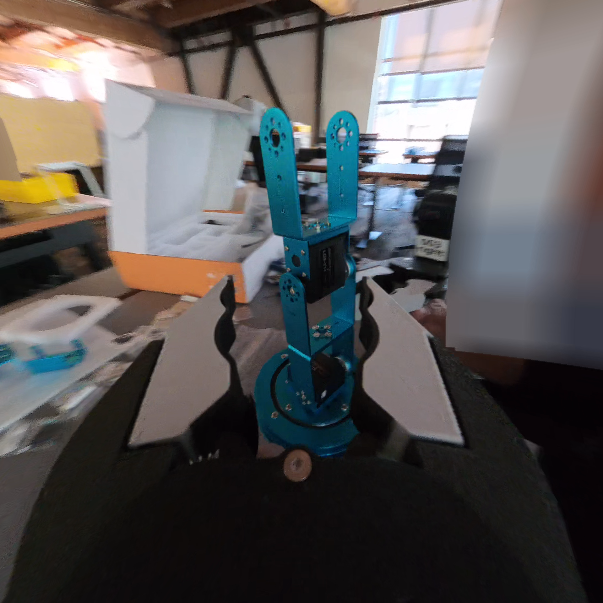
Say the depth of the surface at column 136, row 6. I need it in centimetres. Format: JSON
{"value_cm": 470.3}
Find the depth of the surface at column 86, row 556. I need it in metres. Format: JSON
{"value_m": 0.040}
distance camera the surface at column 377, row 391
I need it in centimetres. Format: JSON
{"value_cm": 7.1}
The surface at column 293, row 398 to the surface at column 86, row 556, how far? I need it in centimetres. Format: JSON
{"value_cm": 20.7}
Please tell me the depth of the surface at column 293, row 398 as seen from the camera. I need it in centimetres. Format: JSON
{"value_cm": 23.9}
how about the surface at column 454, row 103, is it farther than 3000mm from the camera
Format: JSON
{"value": true}
